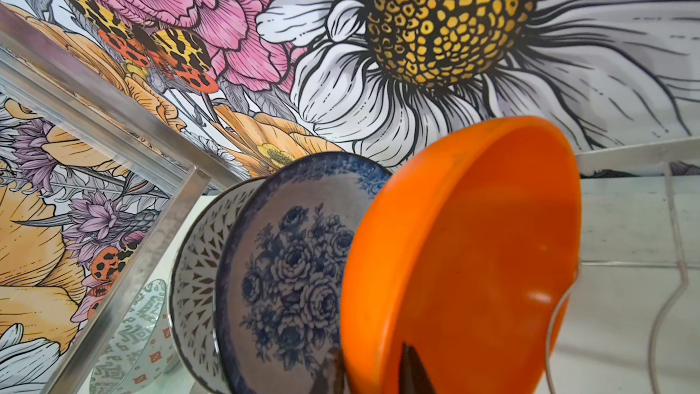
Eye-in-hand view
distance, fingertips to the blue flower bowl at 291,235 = 94mm
